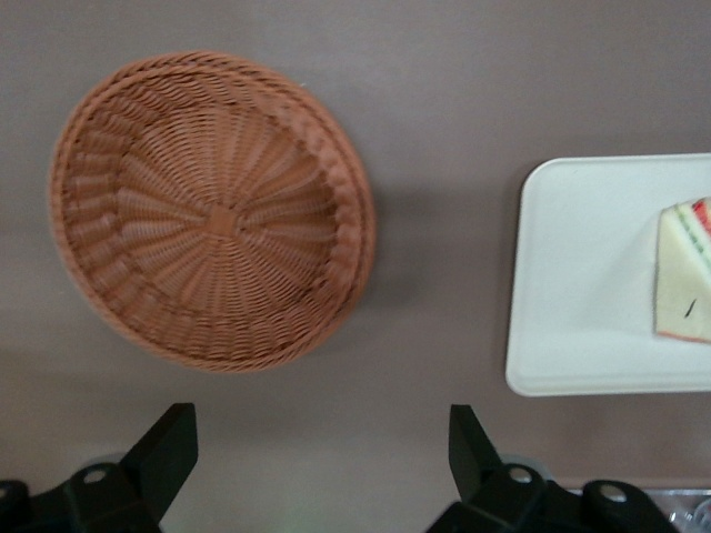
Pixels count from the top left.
The tray seen at [578, 279], left or right of the fingertips, and how much? Measure in inches. Digits only. Use signs: + is left.
Answer:
-9.8
What distance along the pointing axis separates the jaws from the basket seen at [212, 212]? Measure in inches. Digits only.
Answer:
10.8
Give the up/down error between the gripper's forward axis and the basket seen at [212, 212], measured in the wrist camera view. Measure in inches. Digits only. Positive means up.
Answer:
+2.6
How far forward along the approach axis does the tray seen at [578, 279] sit relative to the gripper's fingertips? Measure in inches. Digits only.
Answer:
11.6
The sandwich seen at [683, 272] is the target. How far do I shift sideways and vertically to align? Measure in inches. Digits only. Positive means left and up.
Answer:
[-13.1, +0.4]
sideways move needed to align with the basket seen at [212, 212]? Measure in inches. Digits only. Positive means left.
Answer:
+5.1
would 20 inches of forward travel leave the gripper short of the sandwich seen at [683, 272]
Answer:
no
